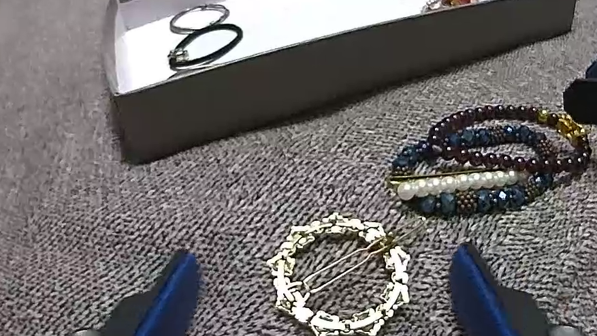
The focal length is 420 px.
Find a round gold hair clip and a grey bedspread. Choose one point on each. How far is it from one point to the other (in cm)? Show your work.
Round gold hair clip: pixel (294, 292), depth ≈ 11.4 cm
Grey bedspread: pixel (22, 215), depth ≈ 13.6 cm
Offset across the image ≈ 11.5 cm
Depth offset = 13.6 - 11.4 = 2.2 cm
Distance = √(offset across the image² + depth offset²) = √(11.5² + 2.2²) = 11.7 cm
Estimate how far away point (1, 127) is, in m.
0.199
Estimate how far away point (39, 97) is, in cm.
22.3
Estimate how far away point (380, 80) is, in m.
0.199
